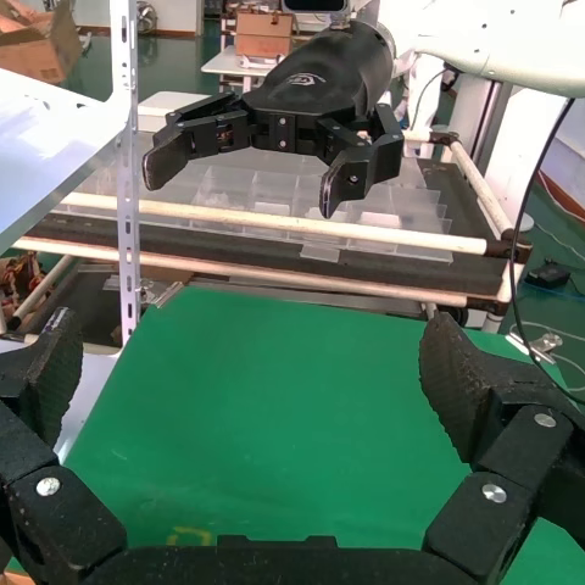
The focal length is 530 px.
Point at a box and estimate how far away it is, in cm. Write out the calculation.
Position in the image: (265, 27)
Opposite edges: (237, 33), (291, 36)
Size in pixels = √((291 − 237)² + (36 − 33)²) = 54 px
Real size ≈ 32.5 cm
Distance from the camera = focal length × real size ÷ size in pixels = 530 × 32.5 ÷ 54 = 319.0 cm
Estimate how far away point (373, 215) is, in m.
0.99
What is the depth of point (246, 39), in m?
3.20
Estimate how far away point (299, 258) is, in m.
0.97
